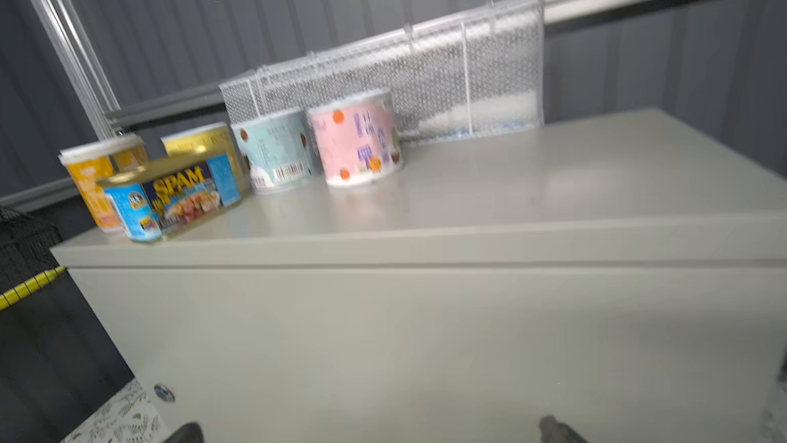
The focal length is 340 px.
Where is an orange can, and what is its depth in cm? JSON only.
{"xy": [95, 161], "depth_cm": 30.2}
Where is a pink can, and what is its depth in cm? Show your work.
Position in the image: (354, 124)
Edge pixels: (319, 150), (395, 129)
Size in pixels = sqrt((395 - 319)^2 + (150 - 129)^2) = 79 px
Actual size ≈ 6.7 cm
Depth = focal length * actual size / size in pixels = 340 * 6.7 / 79 = 28.8 cm
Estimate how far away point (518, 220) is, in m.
0.169
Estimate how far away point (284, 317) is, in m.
0.256
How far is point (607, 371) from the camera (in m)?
0.182
